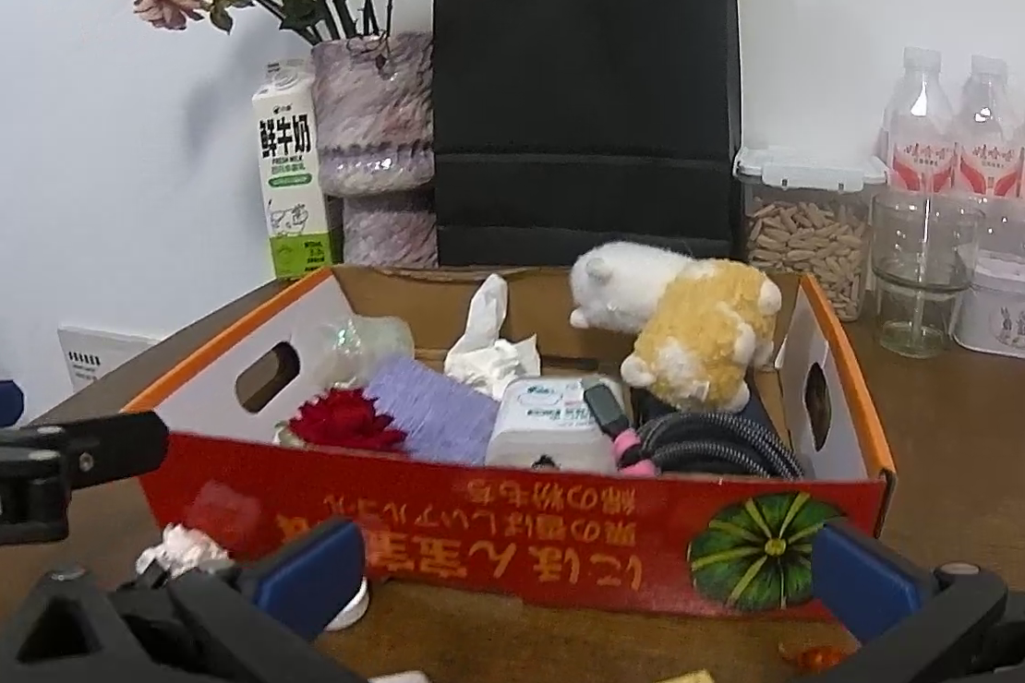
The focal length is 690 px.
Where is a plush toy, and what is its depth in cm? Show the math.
Position in the image: (617, 284)
Endpoints: (624, 331), (633, 243)
Size in pixels = √((633 - 624)² + (331 - 243)²) = 88 px
True size ≈ 5.0 cm
Distance from the camera = focal length × true size / size in pixels = 690 × 5.0 / 88 = 39.2 cm
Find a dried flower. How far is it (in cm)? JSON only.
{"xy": [171, 1], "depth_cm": 46.2}
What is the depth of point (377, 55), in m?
0.54
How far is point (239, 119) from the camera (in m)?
0.75
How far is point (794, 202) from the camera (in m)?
0.50
